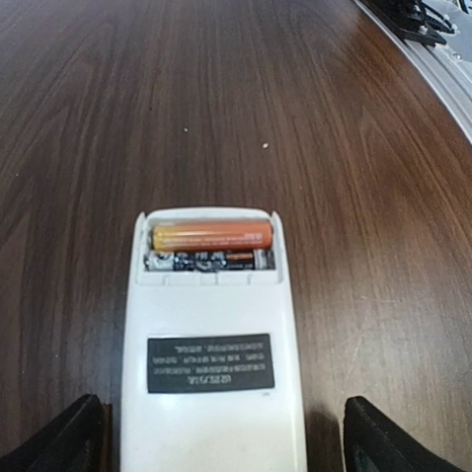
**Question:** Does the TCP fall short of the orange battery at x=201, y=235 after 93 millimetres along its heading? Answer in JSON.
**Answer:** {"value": false}

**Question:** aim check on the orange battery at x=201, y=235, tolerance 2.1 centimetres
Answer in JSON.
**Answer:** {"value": false}

